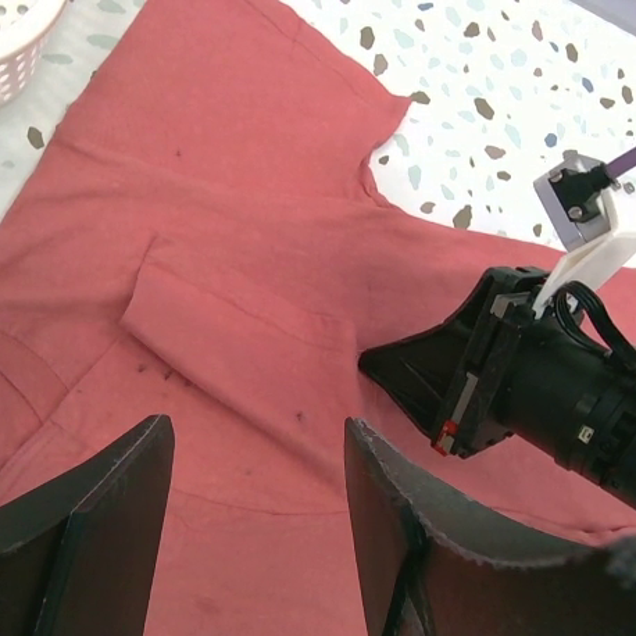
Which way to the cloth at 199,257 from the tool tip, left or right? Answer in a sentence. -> Relative to the end effector, the cloth at 199,257 falls on the left.
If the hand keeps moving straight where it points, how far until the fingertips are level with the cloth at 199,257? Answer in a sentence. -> The remaining forward travel before the fingers are even with the cloth at 199,257 is 181 millimetres.
